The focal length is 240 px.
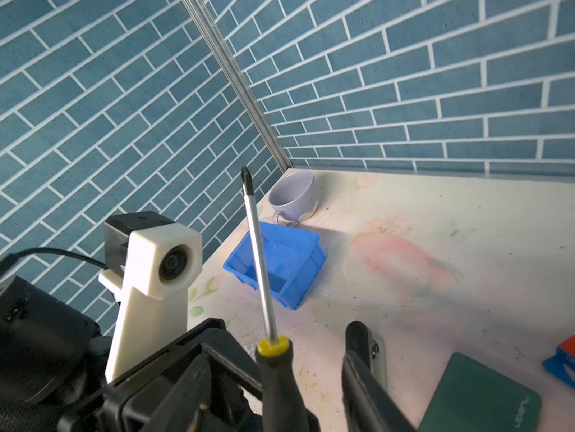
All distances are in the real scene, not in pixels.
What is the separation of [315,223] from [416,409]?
0.365m

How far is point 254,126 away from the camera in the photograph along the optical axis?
2.573 ft

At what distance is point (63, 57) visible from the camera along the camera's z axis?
0.471 metres

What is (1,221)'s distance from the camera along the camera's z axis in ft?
1.468

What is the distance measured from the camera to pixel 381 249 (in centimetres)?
44.8

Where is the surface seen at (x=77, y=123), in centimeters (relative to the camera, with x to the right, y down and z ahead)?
(-46.6, -19.1, 49.9)

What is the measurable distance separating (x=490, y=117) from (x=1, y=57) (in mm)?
869

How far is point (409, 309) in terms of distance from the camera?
1.169 ft

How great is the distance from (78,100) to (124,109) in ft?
0.282

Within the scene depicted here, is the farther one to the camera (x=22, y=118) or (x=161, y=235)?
(x=22, y=118)

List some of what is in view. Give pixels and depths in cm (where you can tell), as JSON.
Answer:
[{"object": "bin", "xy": [317, 256], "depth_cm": 47.0}, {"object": "upright screwdriver", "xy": [259, 261]}]

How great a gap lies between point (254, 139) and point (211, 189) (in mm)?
210

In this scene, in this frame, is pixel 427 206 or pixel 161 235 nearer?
pixel 161 235

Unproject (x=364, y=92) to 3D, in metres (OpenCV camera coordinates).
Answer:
(0.154, -0.232, 0.511)

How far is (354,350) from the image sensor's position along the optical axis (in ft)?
0.957

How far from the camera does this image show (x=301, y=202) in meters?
0.555

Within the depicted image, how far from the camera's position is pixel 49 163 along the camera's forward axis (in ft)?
1.577

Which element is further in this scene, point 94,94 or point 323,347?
point 94,94
